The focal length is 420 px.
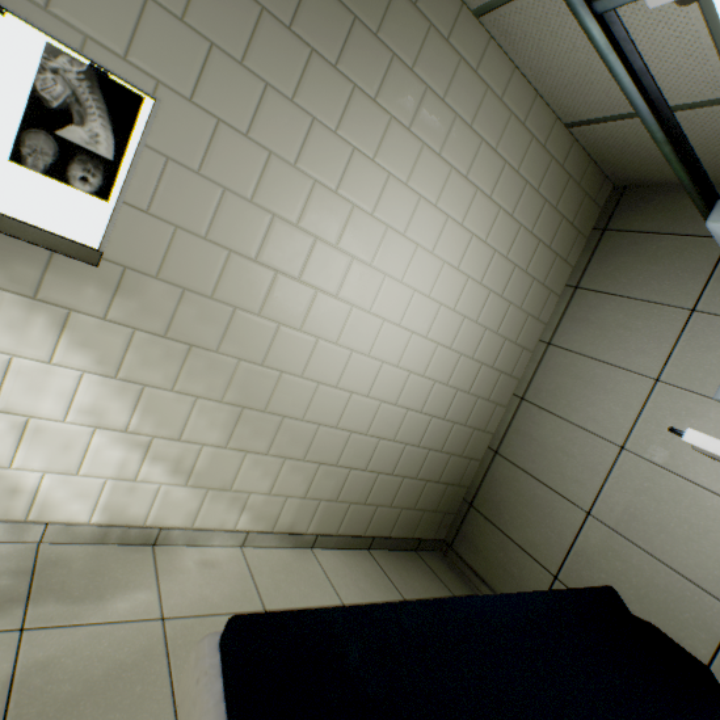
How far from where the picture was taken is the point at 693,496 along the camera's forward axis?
2.36 meters

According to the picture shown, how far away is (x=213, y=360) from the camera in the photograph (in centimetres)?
214

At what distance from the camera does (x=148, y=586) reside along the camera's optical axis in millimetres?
2023

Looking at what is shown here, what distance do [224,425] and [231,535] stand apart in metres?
0.72

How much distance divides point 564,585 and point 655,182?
2875 mm

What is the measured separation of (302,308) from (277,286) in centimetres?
19

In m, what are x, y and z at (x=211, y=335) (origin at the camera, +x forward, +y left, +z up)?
(2.10, 0.73, 0.13)

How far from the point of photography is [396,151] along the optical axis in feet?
7.45

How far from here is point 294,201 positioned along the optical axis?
6.85ft

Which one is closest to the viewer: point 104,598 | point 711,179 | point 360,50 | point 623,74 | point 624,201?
point 623,74

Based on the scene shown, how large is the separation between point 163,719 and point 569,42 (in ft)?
11.3

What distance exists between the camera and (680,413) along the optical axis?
8.23ft

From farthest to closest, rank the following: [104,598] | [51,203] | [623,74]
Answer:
1. [104,598]
2. [51,203]
3. [623,74]

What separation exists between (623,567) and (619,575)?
2.1 inches

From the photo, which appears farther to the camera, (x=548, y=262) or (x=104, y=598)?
(x=548, y=262)

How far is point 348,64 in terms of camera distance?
201cm

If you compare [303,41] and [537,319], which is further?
[537,319]

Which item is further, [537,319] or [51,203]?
[537,319]

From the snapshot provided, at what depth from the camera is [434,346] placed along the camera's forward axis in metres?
2.86

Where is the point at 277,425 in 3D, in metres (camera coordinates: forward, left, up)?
(2.45, 0.48, -0.38)

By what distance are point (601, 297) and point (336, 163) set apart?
7.26ft

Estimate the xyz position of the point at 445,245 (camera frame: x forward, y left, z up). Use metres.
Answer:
(2.63, -0.54, 0.72)

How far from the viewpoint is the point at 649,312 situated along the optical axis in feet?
9.16
